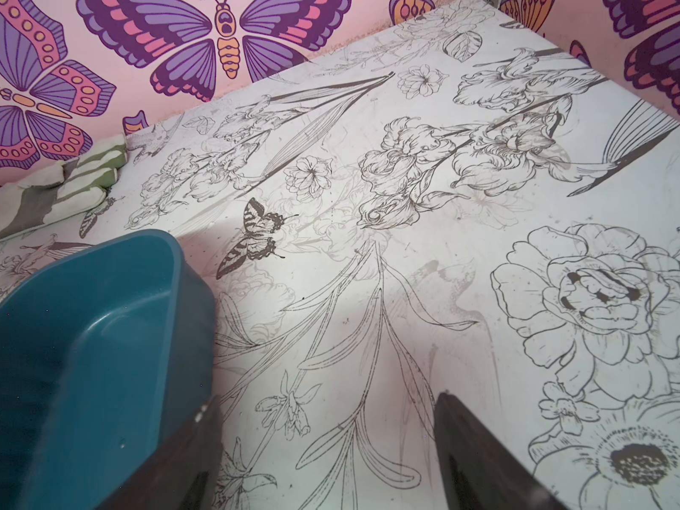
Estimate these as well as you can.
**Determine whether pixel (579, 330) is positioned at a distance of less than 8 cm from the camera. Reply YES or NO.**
NO

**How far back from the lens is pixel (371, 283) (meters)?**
0.223 m

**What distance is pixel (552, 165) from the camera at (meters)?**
0.240 m

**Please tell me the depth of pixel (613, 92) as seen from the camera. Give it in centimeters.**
26.6 cm

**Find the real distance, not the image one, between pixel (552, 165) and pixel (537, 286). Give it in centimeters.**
10.7 cm

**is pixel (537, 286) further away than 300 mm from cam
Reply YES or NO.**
NO

